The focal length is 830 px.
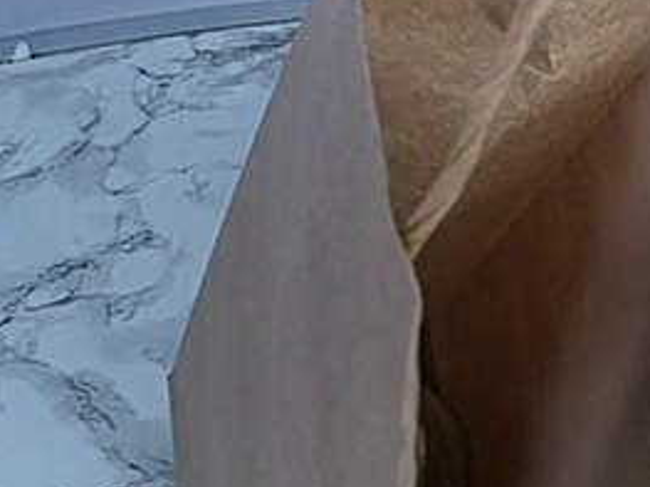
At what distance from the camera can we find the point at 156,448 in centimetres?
41.7

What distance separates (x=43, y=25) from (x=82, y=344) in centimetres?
26.9

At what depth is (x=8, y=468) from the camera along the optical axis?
0.417 m

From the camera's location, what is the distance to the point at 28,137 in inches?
20.76

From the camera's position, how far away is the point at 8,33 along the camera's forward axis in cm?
59.0

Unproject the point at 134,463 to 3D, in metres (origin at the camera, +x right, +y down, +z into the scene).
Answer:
(-0.100, 0.112, 0.415)

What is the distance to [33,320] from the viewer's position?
1.510 feet

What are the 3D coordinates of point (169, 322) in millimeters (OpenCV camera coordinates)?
(-86, 43, 453)

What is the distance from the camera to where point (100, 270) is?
47.3 centimetres

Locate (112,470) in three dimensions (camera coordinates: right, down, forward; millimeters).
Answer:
(-112, 116, 413)

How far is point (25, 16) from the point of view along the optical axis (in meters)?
0.580

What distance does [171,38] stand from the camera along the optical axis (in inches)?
22.14

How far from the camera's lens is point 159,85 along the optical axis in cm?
54.0
